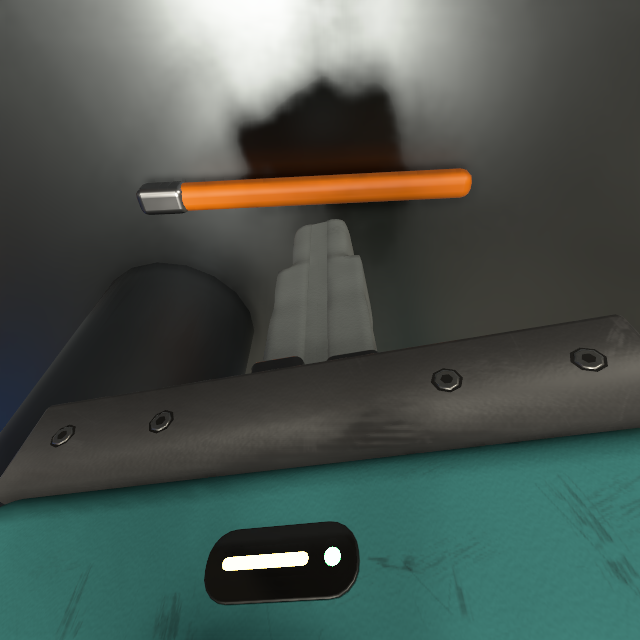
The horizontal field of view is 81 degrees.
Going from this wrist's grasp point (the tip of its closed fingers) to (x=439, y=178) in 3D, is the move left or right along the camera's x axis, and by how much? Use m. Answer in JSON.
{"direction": "right", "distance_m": 0.056}

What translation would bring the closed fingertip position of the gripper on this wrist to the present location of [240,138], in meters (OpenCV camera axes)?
(-0.040, -0.057, 0.030)

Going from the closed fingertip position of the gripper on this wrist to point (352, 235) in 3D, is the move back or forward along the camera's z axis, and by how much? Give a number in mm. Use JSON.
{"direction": "forward", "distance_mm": 63}

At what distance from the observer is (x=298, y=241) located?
0.442 ft

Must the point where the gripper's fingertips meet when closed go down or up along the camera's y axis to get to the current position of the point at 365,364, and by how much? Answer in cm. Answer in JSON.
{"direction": "down", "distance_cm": 3.8}

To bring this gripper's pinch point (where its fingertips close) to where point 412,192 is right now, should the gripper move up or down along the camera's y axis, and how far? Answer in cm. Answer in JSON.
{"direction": "up", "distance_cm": 3.2}

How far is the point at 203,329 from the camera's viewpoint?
0.200 meters

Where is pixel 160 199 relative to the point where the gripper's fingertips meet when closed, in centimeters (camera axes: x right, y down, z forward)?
(-8.2, -3.0, 3.5)

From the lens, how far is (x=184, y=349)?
0.183 meters

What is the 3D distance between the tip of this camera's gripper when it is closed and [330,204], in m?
0.060

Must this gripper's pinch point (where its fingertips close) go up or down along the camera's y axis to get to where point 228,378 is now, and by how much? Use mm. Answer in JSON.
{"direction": "down", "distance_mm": 42}

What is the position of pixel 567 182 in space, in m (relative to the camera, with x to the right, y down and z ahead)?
(0.128, -0.071, 0.192)

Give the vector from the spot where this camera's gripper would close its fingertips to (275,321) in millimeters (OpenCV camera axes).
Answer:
(-14, 31, -47)

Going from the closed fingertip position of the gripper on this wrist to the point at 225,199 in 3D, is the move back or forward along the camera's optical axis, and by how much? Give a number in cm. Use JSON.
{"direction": "forward", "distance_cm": 3.6}

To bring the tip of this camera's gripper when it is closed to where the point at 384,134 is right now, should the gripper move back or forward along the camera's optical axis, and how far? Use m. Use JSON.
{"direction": "forward", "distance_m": 0.028}

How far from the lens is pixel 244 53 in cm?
15.7

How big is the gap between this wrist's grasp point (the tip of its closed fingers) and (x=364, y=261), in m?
0.078

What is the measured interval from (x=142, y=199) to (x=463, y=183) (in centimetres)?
15.8
